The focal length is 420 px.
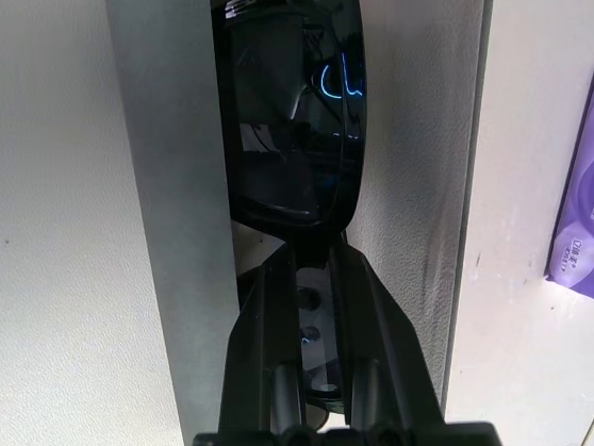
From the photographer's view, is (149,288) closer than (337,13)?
No

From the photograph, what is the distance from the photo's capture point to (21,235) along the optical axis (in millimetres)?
116

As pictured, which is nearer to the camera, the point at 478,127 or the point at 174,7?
the point at 174,7

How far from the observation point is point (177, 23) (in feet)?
0.327

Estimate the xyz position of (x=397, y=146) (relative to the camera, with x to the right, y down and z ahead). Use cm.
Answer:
(3.7, -2.8, 15.8)

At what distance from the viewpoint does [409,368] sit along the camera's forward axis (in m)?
0.081

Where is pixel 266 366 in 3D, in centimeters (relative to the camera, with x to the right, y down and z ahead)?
(-0.6, 2.9, 8.2)

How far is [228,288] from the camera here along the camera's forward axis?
12.1 cm

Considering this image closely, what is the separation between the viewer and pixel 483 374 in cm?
22.5

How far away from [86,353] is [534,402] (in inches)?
10.11

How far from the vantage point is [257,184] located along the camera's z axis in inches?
4.64

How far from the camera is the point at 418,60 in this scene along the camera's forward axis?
0.497ft

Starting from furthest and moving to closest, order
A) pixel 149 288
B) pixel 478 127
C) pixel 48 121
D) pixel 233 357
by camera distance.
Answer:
pixel 478 127
pixel 149 288
pixel 48 121
pixel 233 357

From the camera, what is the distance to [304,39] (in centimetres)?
10.7

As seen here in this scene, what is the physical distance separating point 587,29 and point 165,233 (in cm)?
19.5

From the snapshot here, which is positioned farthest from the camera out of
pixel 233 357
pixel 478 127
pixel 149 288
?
pixel 478 127

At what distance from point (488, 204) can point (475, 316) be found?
0.058 m

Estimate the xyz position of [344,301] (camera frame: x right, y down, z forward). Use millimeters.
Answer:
(11, 19, 99)

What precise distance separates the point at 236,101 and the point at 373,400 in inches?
3.11

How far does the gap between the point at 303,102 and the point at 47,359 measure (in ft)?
0.366

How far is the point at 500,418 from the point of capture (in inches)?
9.67

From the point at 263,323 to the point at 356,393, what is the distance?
0.025 m
